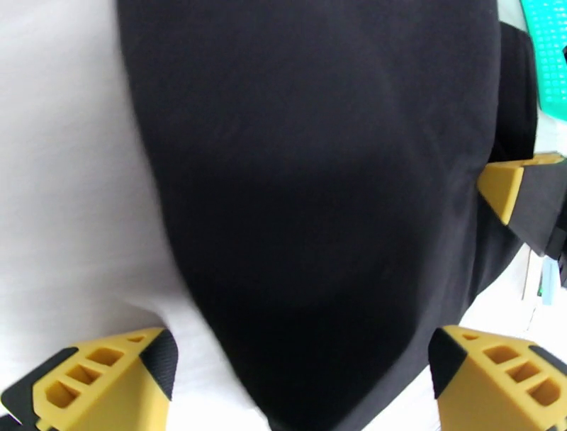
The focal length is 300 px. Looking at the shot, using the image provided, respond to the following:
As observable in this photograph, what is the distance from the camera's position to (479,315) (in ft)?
0.791

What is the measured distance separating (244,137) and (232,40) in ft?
0.102

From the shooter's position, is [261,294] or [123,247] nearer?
[123,247]

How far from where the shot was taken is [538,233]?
127 millimetres

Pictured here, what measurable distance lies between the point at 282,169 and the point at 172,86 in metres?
0.043

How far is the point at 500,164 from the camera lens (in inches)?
5.77

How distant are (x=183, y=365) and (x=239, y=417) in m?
0.046

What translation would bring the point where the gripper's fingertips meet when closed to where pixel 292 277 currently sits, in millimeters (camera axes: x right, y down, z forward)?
(-3, -24, 13)

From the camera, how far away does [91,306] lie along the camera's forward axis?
0.248ft

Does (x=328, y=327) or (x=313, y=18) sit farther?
(x=328, y=327)

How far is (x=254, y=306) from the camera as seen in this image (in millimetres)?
101

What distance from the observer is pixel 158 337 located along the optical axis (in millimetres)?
81

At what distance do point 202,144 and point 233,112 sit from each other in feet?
0.044

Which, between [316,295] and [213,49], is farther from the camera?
[316,295]

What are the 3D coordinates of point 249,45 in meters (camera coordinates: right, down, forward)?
(-0.014, -0.050, 0.080)

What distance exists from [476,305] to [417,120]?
0.205 meters

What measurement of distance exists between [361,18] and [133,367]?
14.2 centimetres

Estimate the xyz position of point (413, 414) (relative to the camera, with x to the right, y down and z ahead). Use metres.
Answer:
(0.117, 0.203, 0.219)

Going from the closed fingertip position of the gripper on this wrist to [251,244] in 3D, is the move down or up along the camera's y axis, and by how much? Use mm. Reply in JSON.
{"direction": "up", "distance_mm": 37}

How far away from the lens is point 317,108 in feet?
0.310

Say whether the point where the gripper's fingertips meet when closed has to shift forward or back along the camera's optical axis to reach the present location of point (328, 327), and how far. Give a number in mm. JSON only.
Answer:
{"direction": "forward", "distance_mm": 22}

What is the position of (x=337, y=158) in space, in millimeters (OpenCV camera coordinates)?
(15, -17, 102)

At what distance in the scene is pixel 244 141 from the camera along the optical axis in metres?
0.087

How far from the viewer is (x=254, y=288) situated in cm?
9.9

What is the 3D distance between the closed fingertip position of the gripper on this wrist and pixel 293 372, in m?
0.027

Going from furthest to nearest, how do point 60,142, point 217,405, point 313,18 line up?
point 217,405 → point 313,18 → point 60,142

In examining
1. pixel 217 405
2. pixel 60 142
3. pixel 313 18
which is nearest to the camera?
pixel 60 142
